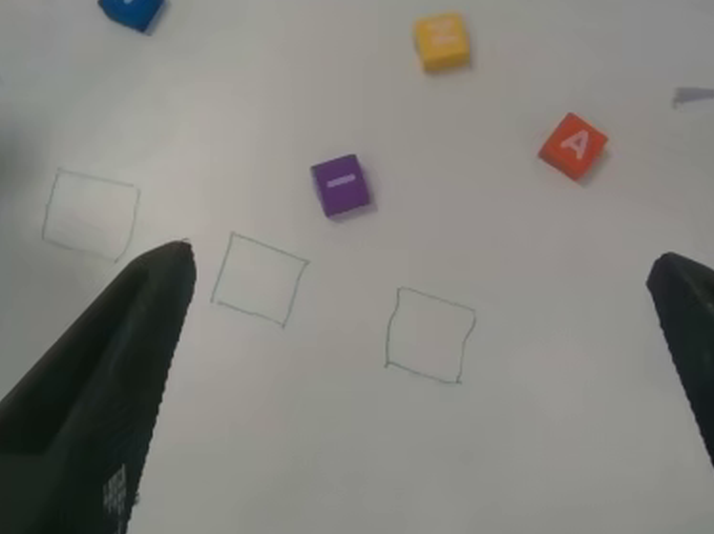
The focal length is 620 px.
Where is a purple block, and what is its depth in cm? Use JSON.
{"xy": [342, 185], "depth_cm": 38.0}
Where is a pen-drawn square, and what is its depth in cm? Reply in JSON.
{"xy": [260, 269], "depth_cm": 38.8}
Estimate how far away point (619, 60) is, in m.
0.408
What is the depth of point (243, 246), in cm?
39.0
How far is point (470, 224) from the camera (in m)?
0.391
